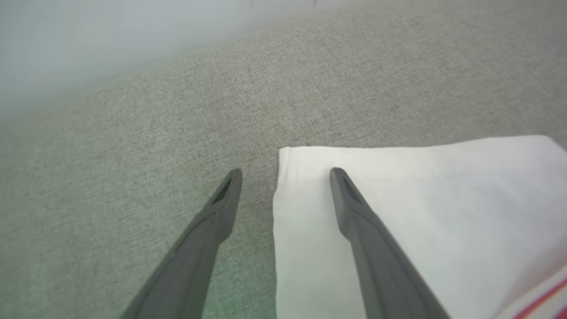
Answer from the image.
distance between pixel [499, 62] and pixel [174, 197] (cm) = 23
distance between pixel [75, 141] and pixel [71, 101] (cm) = 4
distance between pixel [249, 93] and pixel [140, 91] (cm) = 7
closest to lens, pixel [140, 91] or pixel [174, 197] = pixel [174, 197]
viewer distance to pixel [71, 101] (cm) = 13
pixel [75, 141] depth value (cm) = 12
sensor-to-pixel [249, 93] distance (cm) = 13
